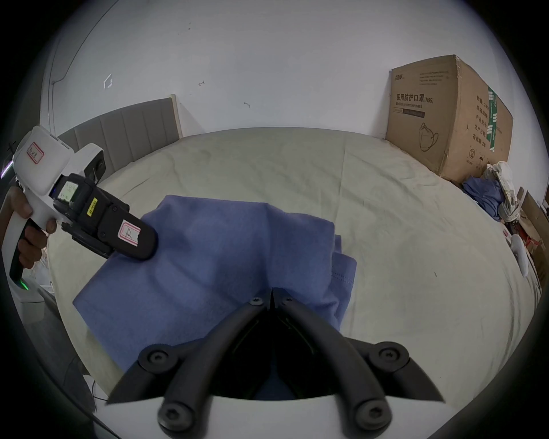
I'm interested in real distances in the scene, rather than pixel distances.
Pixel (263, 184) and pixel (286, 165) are 0.11 metres apart.
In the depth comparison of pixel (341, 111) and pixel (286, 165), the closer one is pixel (286, 165).
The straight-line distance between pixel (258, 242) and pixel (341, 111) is 1.05 metres.
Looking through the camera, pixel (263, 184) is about 0.27 metres away.
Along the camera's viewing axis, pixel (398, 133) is 0.72 metres out.
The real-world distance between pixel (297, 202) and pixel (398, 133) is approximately 1.03 metres.
